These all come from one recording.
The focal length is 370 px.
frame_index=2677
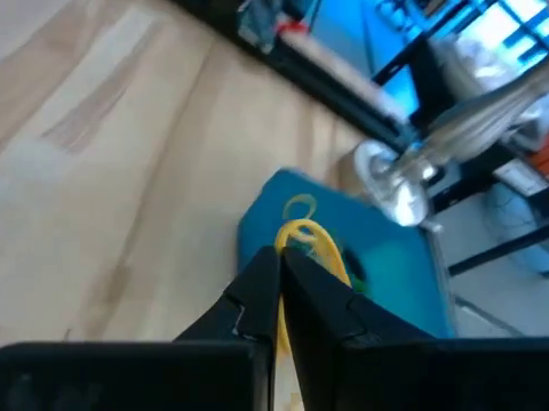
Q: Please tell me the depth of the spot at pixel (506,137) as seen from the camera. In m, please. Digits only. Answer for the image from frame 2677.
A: 1.141
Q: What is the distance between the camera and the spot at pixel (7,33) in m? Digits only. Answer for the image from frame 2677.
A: 0.286
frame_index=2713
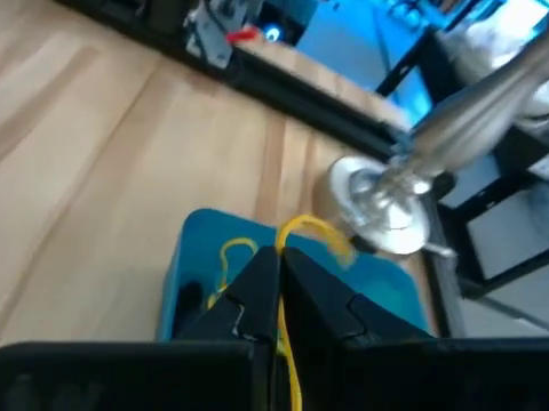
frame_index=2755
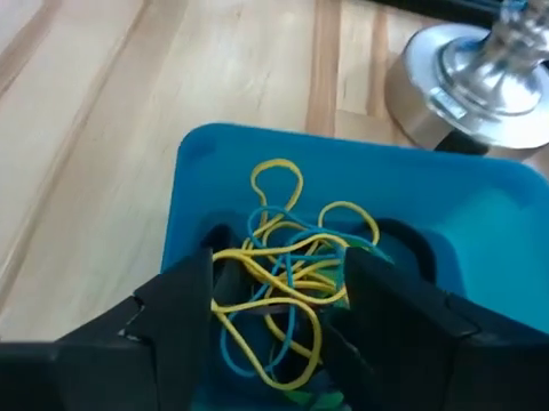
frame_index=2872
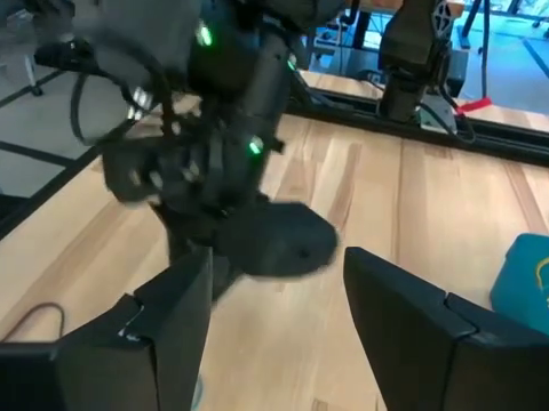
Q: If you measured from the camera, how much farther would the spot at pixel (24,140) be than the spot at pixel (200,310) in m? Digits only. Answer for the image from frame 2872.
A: 1.802
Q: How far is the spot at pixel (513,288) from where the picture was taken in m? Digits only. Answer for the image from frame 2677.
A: 2.705
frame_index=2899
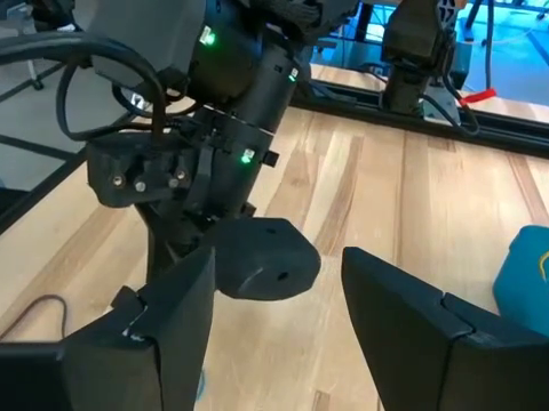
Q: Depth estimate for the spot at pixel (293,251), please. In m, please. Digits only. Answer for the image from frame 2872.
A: 0.197
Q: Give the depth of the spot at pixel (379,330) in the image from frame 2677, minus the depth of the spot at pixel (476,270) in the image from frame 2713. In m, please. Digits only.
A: -1.546
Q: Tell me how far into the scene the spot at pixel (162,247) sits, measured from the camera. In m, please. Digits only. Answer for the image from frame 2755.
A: 0.204
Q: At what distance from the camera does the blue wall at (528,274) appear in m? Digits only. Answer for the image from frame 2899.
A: 0.299
